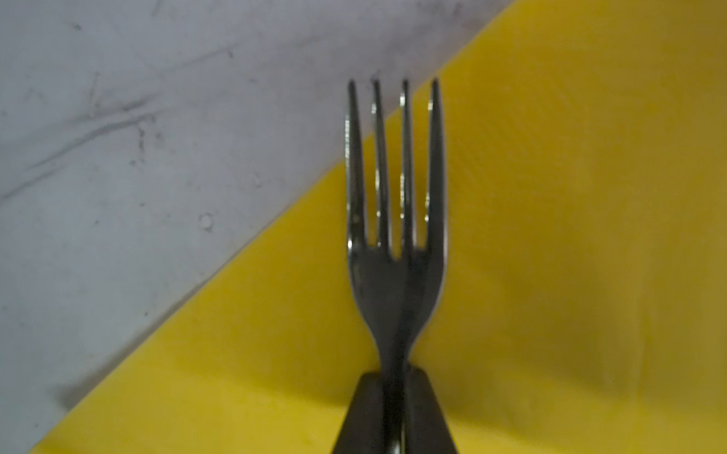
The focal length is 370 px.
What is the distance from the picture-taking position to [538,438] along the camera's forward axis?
100 mm

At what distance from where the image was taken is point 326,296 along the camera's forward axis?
0.096 meters

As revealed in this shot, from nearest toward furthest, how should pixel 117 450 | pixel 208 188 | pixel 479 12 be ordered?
pixel 479 12 → pixel 208 188 → pixel 117 450

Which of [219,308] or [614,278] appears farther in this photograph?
[219,308]

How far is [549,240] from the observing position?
0.081 meters

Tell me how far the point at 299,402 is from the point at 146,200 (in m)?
0.064

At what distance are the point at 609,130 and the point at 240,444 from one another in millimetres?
122

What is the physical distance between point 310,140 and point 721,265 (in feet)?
0.310

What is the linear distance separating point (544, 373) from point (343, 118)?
0.076 meters

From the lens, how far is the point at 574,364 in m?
0.091

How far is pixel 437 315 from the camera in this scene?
92mm

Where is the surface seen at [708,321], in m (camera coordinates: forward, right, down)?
(0.082, 0.078, 0.020)

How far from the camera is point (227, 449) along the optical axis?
0.386 feet

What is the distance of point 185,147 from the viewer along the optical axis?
0.295 feet

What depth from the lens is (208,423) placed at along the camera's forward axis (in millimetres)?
116

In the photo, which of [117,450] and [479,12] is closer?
[479,12]

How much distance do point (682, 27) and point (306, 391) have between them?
116 millimetres

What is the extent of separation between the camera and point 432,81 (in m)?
0.074

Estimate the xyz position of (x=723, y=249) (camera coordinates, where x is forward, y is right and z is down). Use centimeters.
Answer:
(7.6, 7.8, 0.5)

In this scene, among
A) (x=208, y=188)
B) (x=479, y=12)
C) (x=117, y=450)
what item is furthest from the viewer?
(x=117, y=450)

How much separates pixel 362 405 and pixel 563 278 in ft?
0.170

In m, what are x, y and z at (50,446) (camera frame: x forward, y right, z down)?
(0.125, -0.092, 0.060)

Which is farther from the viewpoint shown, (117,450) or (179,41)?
(117,450)
